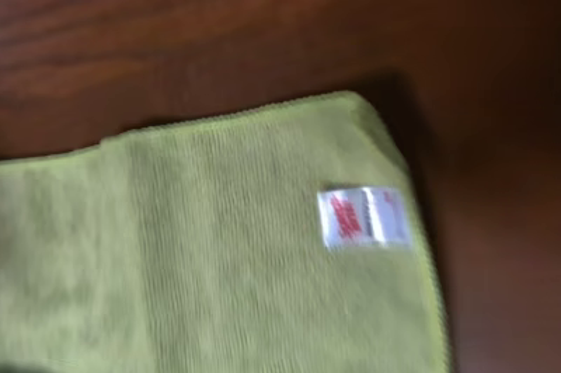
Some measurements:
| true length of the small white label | 1.3 inches |
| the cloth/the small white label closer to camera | the small white label |
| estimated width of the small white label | 0.9 inches |
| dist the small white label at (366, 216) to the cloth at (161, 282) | 4.0 inches |
